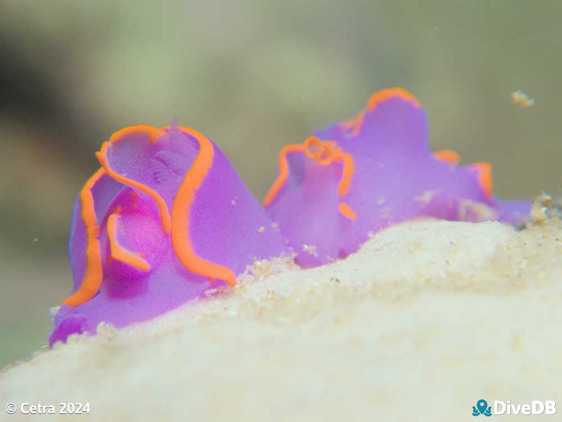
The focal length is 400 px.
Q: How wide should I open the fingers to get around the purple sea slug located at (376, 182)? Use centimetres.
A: Roughly 1.2 centimetres.
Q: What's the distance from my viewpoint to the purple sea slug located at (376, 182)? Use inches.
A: Depth: 1.4 inches.
